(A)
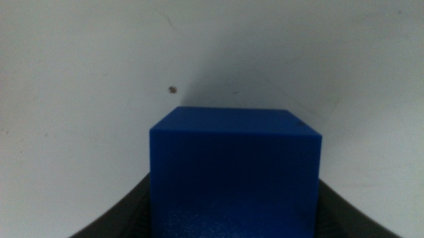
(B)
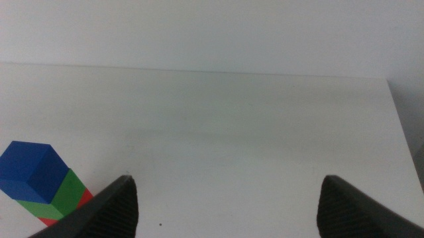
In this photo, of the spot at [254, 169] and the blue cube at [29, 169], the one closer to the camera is the blue cube at [29, 169].
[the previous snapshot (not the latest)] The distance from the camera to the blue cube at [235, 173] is 99 mm.
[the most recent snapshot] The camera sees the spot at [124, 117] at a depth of 579 mm.
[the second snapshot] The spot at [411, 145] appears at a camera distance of 749 mm.
